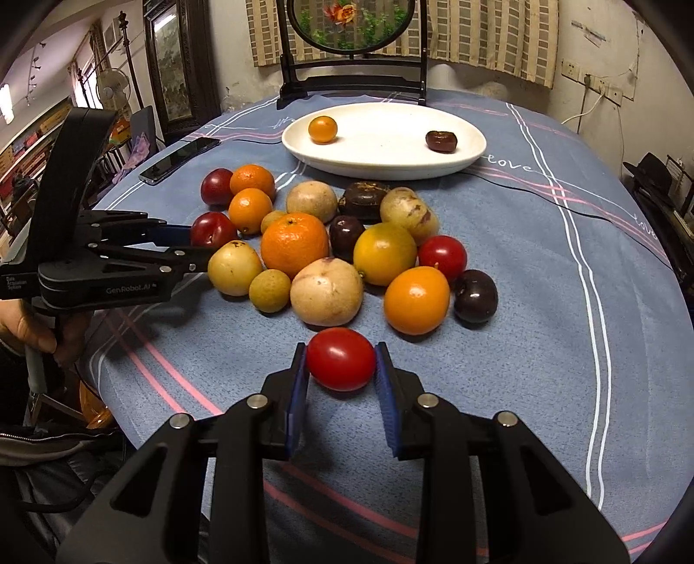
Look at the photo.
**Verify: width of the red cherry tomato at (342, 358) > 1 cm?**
Yes

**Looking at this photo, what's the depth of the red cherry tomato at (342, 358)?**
Roughly 0.104 m

